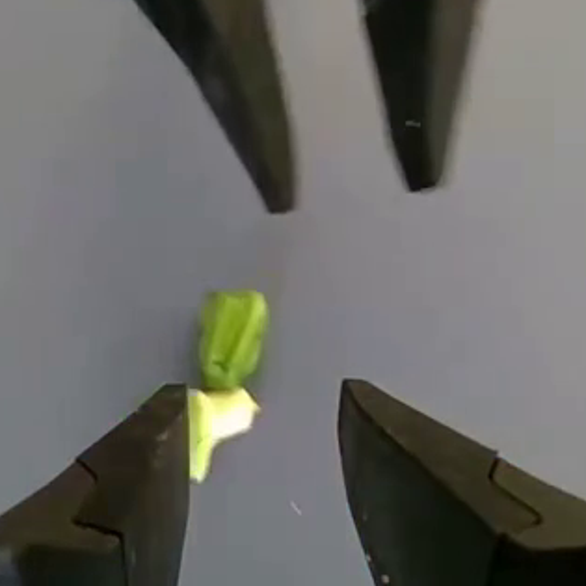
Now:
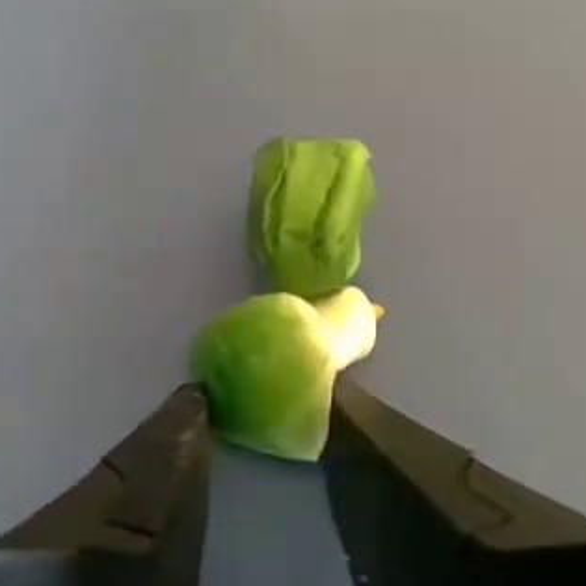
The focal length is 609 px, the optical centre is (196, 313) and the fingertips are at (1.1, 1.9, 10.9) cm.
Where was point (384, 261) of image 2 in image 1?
[278, 367]
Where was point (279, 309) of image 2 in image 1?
[195, 400]
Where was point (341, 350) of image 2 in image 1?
[221, 431]
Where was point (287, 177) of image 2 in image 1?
[216, 322]
